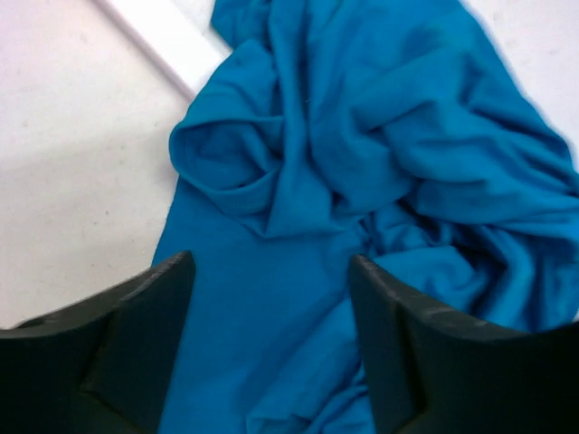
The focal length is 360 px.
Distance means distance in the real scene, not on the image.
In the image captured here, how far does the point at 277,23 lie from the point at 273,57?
23 mm

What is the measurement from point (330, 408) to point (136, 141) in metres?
0.192

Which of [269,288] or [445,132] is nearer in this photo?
[445,132]

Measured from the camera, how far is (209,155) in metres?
0.199

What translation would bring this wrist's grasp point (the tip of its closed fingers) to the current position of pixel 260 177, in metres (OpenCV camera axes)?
(-0.008, -0.041, 0.056)

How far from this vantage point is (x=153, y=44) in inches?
8.26

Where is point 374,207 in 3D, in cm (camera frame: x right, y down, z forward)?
(5.2, -0.7, 20.3)

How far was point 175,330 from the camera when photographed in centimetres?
12.9

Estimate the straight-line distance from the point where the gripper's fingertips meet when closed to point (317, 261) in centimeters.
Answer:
7.5

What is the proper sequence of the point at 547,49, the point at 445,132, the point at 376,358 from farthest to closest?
1. the point at 547,49
2. the point at 445,132
3. the point at 376,358

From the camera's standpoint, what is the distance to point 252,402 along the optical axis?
195 millimetres

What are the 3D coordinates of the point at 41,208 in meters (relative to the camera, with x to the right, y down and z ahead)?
(-0.136, -0.007, 0.198)

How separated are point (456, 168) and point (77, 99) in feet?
0.720

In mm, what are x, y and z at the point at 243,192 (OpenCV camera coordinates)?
(-21, -15, 191)

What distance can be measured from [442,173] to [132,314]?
151mm

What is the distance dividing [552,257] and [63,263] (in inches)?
11.25

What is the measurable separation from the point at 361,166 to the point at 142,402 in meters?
0.138

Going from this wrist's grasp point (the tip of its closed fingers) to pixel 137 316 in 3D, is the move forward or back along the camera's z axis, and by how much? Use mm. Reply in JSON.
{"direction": "back", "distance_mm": 53}

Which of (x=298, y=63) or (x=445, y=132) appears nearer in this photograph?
(x=445, y=132)

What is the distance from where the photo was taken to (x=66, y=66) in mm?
216

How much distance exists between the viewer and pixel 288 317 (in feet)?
0.691

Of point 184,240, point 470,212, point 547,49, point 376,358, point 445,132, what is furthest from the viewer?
point 547,49

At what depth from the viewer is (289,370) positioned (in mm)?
185

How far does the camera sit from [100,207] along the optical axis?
0.205 metres

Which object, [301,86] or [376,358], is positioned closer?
[376,358]

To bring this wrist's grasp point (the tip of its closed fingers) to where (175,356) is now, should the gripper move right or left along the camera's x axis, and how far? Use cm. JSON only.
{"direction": "left", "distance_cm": 3.4}

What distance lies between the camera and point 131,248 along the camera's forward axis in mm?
205
